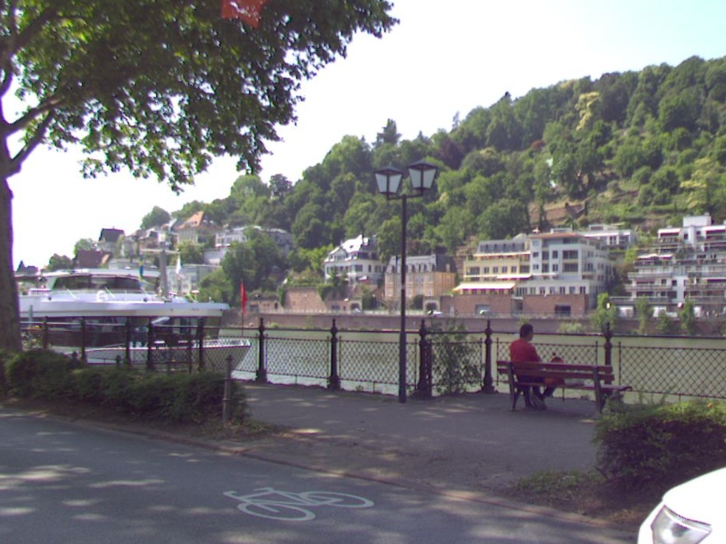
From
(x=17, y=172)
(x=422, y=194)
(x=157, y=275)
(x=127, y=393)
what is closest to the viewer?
(x=127, y=393)

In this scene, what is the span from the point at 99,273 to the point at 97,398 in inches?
1519

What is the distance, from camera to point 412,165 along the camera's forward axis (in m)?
13.0

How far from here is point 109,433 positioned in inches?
448

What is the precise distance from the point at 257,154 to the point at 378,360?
11924 mm

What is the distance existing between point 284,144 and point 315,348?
8256 mm

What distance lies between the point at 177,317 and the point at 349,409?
33664 mm

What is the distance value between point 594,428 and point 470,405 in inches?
114

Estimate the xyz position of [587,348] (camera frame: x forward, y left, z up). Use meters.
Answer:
(13.31, -3.74, -1.25)

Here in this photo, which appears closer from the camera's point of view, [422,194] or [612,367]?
[612,367]

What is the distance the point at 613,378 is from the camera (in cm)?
1080

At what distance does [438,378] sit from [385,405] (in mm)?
1604

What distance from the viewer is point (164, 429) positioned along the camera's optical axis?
10972 mm

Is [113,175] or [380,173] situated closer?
[380,173]

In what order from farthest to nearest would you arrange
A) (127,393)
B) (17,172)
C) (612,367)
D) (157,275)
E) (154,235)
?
1. (157,275)
2. (154,235)
3. (17,172)
4. (127,393)
5. (612,367)

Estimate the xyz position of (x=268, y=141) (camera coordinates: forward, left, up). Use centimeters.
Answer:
(2494, 276, 376)

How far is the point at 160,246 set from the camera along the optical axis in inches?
1878

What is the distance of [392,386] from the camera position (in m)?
14.0

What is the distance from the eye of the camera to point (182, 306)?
44564 millimetres

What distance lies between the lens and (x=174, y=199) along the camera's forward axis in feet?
98.6

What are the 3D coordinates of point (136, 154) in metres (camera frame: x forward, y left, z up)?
(29.98, 7.86, 3.97)

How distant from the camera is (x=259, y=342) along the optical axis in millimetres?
16841

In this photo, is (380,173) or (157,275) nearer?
(380,173)
